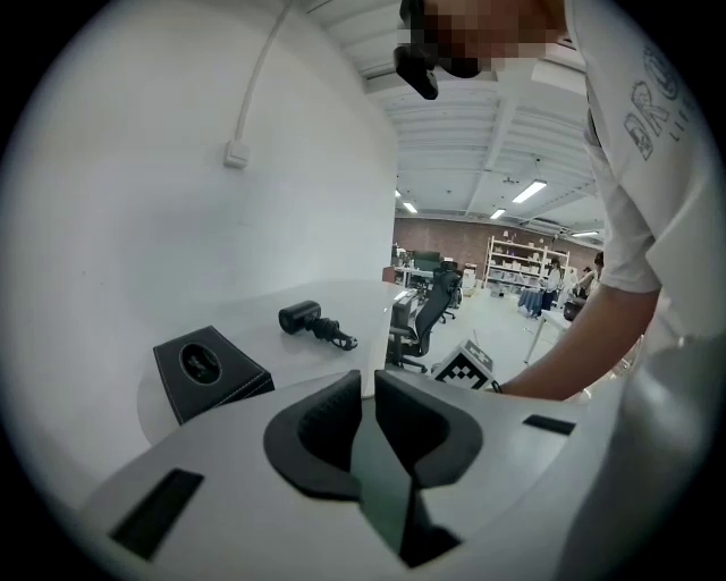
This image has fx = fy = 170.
What's the distance to the office chair at <424, 319> from the camera position? Use a full sentence.
Relative to the camera, the office chair at <424, 319> sits at a depth of 159 centimeters.

camera to point <338, 350> distance pls
Use a full sentence.
Point <338, 350> has a depth from the camera of 40 centimeters.

So how far is the office chair at <424, 319> from point <430, 213>? Use a full sentence.
Measured point to point, the office chair at <424, 319> and point <430, 213> are 461 centimeters apart.

Which sits closer to the camera, point <430, 213> or point <354, 229>, in this frame? Use a full sentence.
Of the two, point <430, 213> and point <354, 229>, the one nearest the camera is point <354, 229>.

Checking: how far is point <231, 297> from point <393, 355>? Use a full sentence.
The real-world distance between point <231, 297> and point <393, 355> is approximately 132 centimeters.

I'd like to know the distance between point <338, 350> and point <354, 229>. Use a full sentence.
The actual distance between point <338, 350> and point <354, 229> is close to 110 centimeters.

Between point <500, 158> and point <231, 297>, which is nearer the lens? Use a full sentence.
From the camera's viewpoint, the closer of point <231, 297> and point <500, 158> is point <231, 297>.

From the camera, how far is point <293, 235>? Use a full sentence.
Point <293, 235> appears at a camera distance of 81 centimeters.

